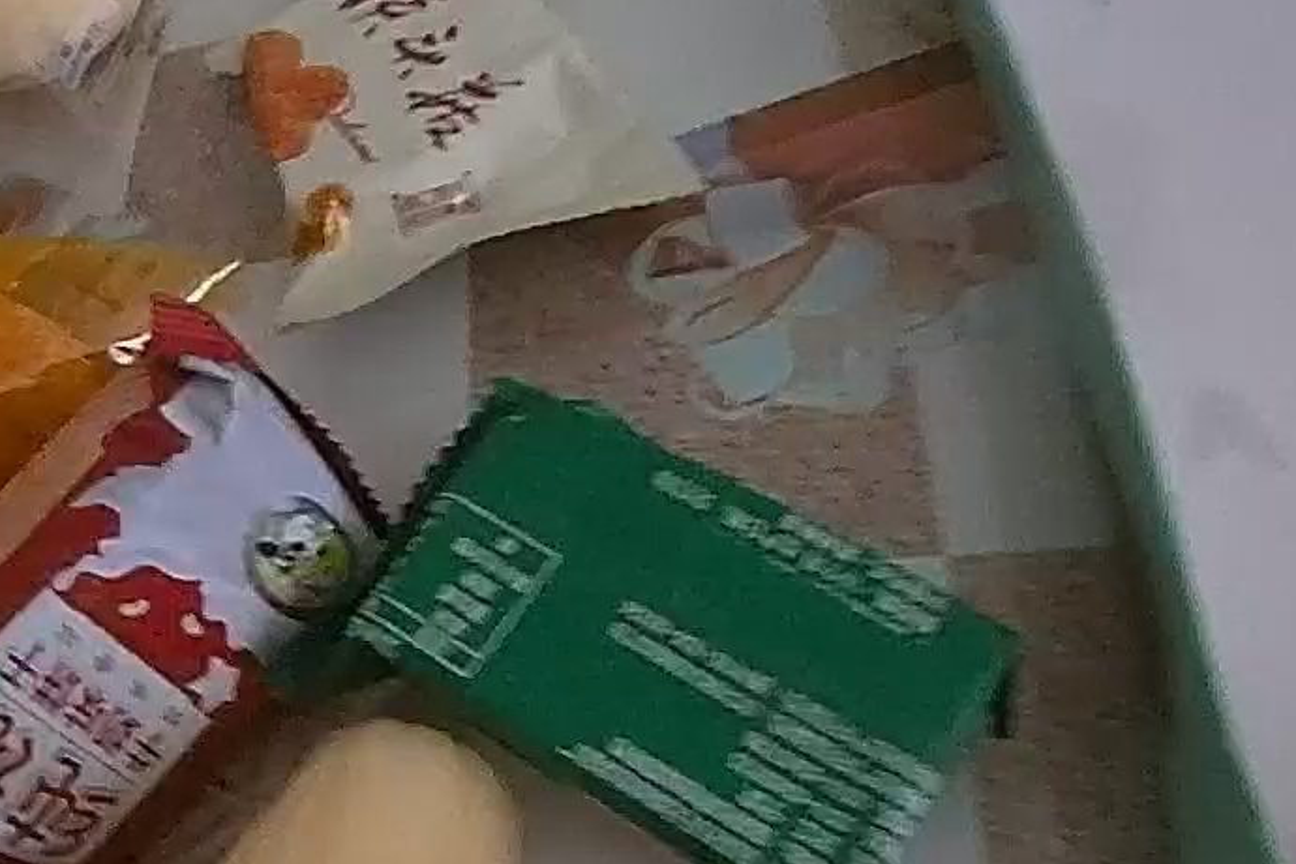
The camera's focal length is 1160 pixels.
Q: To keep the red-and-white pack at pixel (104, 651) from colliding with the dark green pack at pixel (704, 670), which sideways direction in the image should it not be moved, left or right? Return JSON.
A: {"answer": "right"}
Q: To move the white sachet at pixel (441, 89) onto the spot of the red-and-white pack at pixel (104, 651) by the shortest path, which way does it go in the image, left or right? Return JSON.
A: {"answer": "left"}
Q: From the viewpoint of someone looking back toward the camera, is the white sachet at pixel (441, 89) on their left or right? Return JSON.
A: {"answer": "right"}
